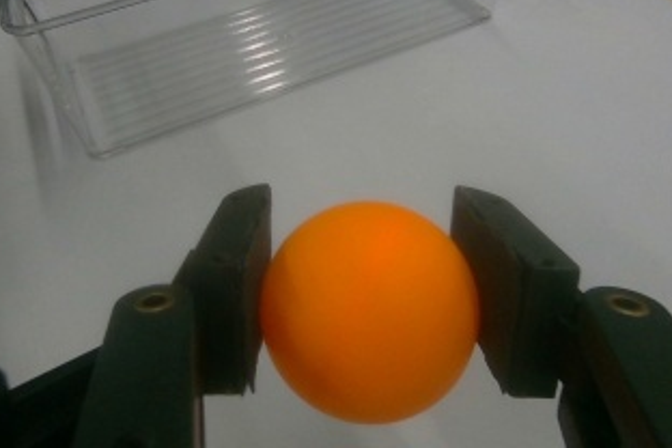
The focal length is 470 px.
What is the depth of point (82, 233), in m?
0.20
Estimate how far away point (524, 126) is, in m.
0.23
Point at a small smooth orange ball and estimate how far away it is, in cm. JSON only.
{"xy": [371, 315], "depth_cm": 6.2}
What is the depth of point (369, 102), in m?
0.25
